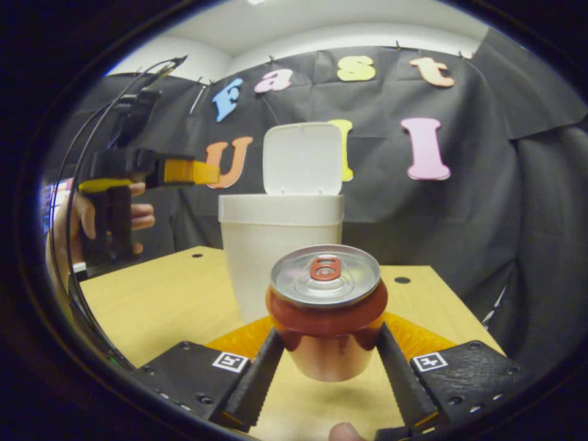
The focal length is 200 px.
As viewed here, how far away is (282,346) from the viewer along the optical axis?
0.10 metres

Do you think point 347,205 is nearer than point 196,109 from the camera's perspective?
Yes

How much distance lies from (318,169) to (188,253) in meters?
0.81

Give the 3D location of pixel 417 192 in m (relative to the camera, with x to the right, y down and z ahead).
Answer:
(0.436, -0.123, 0.591)

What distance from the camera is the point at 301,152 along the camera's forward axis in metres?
0.44

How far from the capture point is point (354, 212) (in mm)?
711

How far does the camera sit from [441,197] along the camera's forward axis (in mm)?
550

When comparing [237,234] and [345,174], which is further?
[345,174]

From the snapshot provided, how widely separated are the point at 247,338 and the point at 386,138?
80.2cm

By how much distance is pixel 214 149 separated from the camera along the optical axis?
3.316 feet

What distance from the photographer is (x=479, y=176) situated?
458mm

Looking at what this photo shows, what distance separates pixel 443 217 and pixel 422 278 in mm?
268

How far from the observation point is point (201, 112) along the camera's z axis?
106.9 centimetres

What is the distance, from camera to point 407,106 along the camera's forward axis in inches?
22.87

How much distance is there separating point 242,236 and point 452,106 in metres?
0.92

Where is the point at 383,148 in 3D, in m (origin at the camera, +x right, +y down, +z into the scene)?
(0.330, -0.323, 0.649)

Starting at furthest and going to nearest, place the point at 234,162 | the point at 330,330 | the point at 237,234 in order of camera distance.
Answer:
the point at 234,162 > the point at 237,234 > the point at 330,330

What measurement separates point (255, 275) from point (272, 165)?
1.014 ft

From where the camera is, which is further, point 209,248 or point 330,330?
point 209,248

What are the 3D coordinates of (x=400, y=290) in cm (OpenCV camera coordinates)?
(29.5, 22.8, 45.9)

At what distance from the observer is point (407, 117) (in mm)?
589

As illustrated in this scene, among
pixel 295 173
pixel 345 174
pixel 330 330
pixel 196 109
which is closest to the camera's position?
pixel 330 330

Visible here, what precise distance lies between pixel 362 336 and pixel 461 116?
0.91 meters
